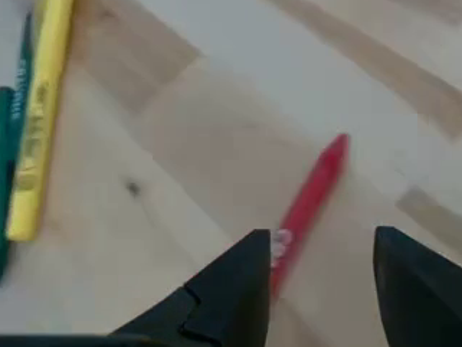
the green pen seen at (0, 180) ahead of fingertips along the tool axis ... 7.3 cm
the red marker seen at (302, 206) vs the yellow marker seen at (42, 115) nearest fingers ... the red marker
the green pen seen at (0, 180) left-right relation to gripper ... left
